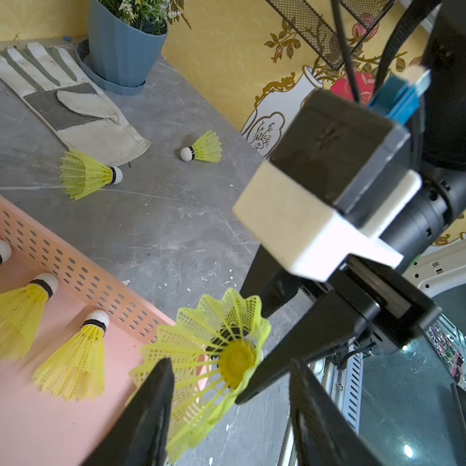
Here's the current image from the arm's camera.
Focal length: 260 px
Determine whether a 0.1 metres forward translation of the gripper moves the fingertips beyond the point level with the pink storage box @ (24, 428). Answer yes or no.
yes

Moving left or right — which one takes the gripper away from the pink storage box @ (24, 428)?
right

Would a leftward move of the gripper carry it toward the shuttlecock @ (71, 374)? Answer yes or no.
yes

